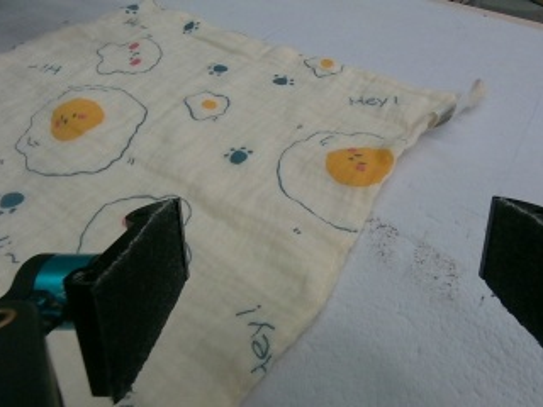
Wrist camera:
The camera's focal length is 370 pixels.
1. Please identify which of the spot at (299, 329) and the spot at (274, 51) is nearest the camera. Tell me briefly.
The spot at (299, 329).
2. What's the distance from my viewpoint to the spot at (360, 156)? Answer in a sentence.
It's about 204 millimetres away.
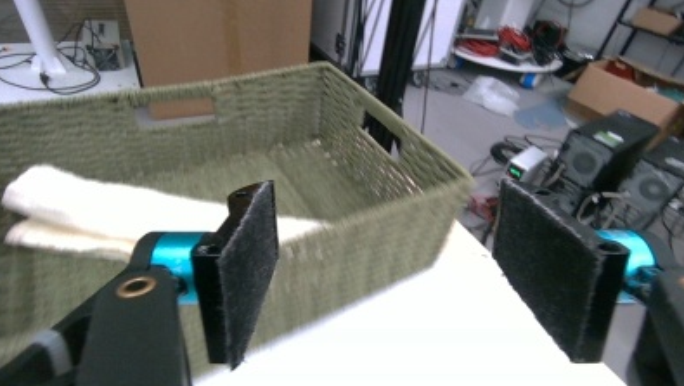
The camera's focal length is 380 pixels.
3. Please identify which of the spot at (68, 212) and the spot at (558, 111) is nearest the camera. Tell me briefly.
The spot at (68, 212).
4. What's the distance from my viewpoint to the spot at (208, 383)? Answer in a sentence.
It's about 282 millimetres away.
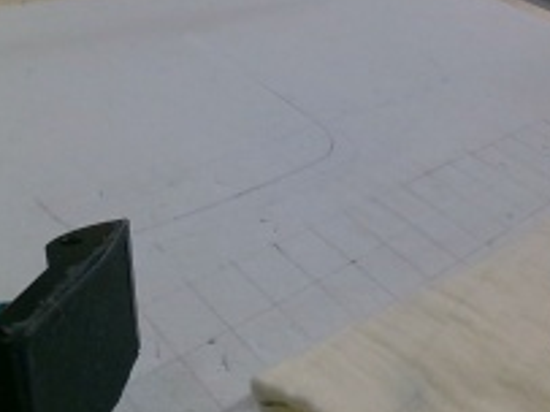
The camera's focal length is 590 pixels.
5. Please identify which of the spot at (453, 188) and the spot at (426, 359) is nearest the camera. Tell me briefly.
The spot at (426, 359).
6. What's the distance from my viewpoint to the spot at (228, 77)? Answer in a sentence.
It's about 336 millimetres away.
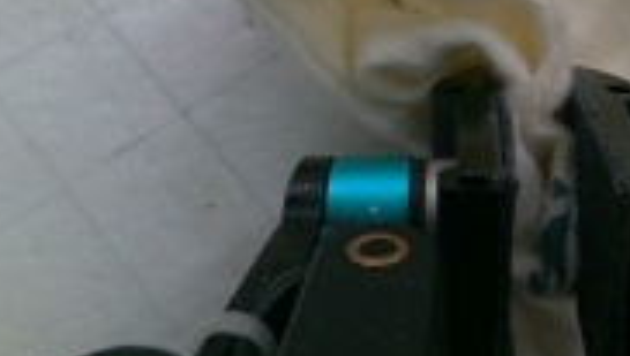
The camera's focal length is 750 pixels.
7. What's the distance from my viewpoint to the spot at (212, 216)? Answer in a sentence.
It's about 112 millimetres away.
